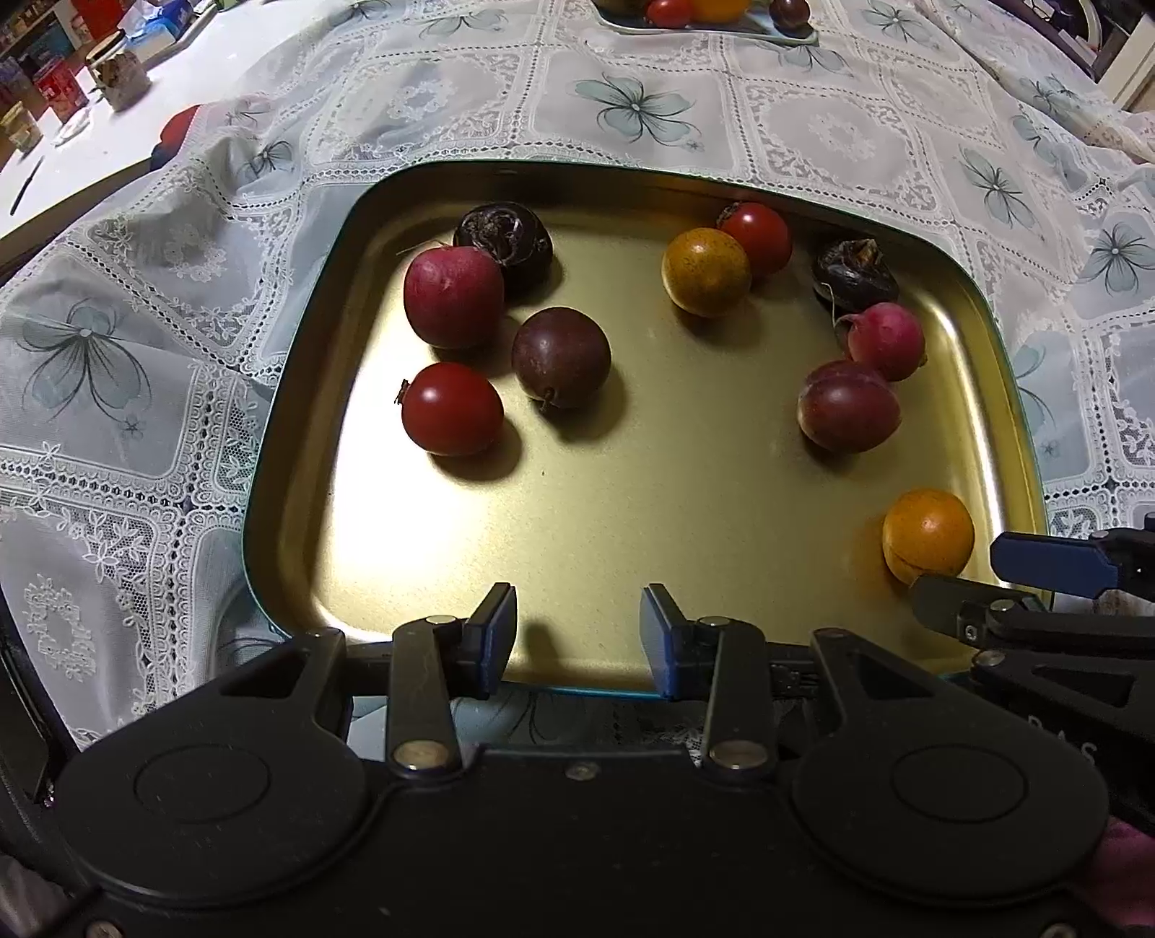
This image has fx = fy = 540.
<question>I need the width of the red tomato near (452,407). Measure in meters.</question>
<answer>It measures about 0.037 meters.</answer>
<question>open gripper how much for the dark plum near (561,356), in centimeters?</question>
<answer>My estimate is 3.8 centimeters.</answer>
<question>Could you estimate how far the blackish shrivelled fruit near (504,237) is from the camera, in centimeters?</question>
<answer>About 21.3 centimeters.</answer>
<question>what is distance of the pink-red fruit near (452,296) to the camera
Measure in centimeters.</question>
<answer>Maybe 18.7 centimeters.</answer>
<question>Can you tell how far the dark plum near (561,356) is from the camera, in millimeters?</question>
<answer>Estimated at 188 millimeters.</answer>
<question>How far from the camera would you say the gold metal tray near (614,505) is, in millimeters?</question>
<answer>Depth: 204 millimeters.</answer>
